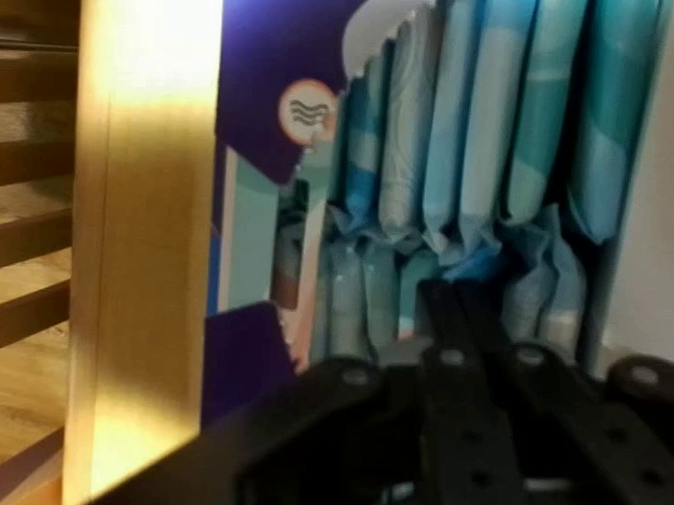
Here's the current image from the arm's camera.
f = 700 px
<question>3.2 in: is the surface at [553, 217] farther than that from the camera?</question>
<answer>Yep.</answer>
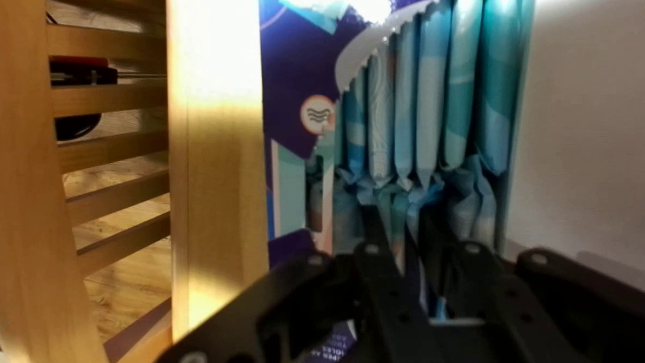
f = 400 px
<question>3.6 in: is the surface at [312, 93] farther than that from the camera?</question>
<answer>Yep.</answer>
